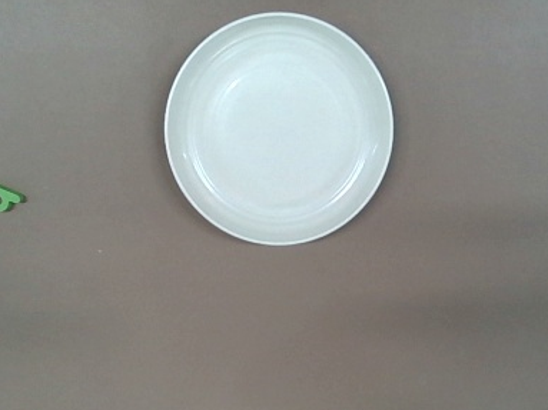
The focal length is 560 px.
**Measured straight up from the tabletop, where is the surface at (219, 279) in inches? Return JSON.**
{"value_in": 0.0}

